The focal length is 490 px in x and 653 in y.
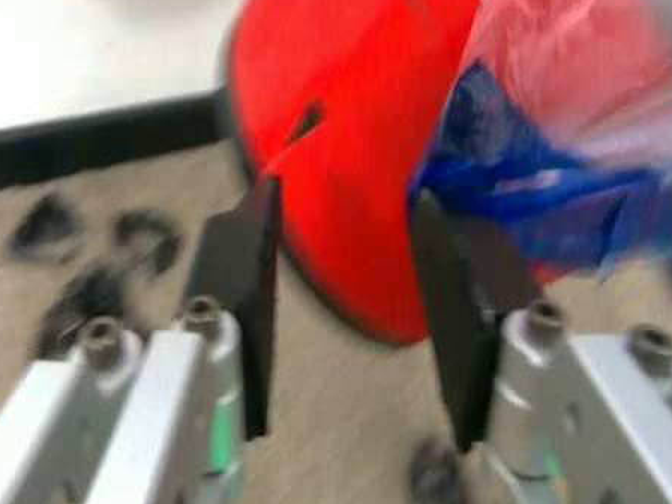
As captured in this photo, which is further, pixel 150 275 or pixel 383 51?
pixel 150 275

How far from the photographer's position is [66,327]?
1.285 feet

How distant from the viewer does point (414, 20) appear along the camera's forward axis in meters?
0.157

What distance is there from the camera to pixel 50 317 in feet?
1.289

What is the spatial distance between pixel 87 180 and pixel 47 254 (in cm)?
6.9

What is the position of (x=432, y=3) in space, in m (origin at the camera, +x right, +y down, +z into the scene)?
(0.031, -0.059, 0.154)

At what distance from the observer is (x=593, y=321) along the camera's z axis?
1.846 ft

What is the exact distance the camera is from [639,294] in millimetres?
606

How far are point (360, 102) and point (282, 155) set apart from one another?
1.58 inches

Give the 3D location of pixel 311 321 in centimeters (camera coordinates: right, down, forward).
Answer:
(-2.4, 4.9, 45.9)

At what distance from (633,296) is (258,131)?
21.96 inches

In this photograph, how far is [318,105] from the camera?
18.5 centimetres

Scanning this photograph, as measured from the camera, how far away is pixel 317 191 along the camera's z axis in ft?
0.631

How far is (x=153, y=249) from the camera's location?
446mm

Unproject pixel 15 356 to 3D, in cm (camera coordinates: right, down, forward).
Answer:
(-25.5, 6.3, 37.2)

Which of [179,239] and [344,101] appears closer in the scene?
[344,101]

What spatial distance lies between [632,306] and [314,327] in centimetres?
38.9

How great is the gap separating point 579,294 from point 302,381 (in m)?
0.337

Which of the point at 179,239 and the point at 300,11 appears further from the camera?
the point at 179,239

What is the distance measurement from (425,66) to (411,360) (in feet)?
1.099

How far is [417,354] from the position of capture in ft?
1.553
